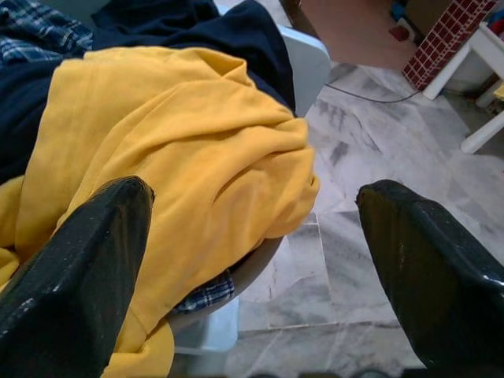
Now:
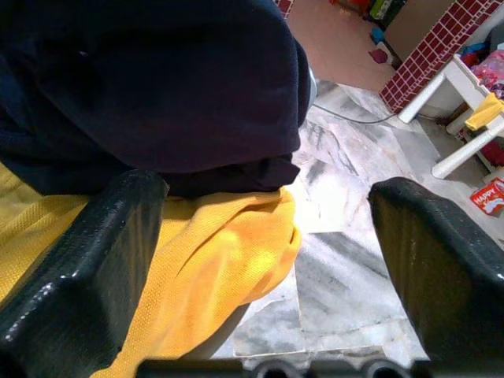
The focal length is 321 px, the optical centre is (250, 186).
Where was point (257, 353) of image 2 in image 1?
[291, 324]
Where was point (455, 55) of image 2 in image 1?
[481, 23]
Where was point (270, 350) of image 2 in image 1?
[303, 321]
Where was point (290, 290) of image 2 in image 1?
[319, 266]
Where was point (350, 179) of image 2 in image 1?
[375, 158]
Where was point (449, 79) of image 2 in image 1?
[475, 49]
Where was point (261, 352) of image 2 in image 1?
[295, 323]
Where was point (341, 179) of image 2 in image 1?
[365, 159]
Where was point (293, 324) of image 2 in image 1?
[323, 297]
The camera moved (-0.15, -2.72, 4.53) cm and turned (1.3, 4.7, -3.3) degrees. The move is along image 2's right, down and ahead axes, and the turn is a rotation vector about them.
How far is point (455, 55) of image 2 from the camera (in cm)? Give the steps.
Same point in image 1: (481, 23)
Lens distortion: small
Without the rotation = (481, 23) rotated by (-1.3, -4.7, 3.3) degrees = (449, 52)
Disparity in x = 449 - 455 = -6 px, too small to triangulate
Depth by eye: about 153.0 cm
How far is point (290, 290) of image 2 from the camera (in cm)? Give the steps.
Same point in image 1: (319, 266)
Lens distortion: small
Without the rotation = (319, 266) rotated by (-1.3, -4.7, 3.3) degrees = (287, 276)
Disparity in y = 276 - 290 = -14 px
Pixels from centre = 276 - 186 = 90 px
Depth = (focal length * move down - pixels from centre * move ahead) / disparity = (321 * (-2.72) - 90 * 4.53) / (-14) = (-873.12 - 407.7) / (-14) = -1280.82 / (-14) = 91.5 cm
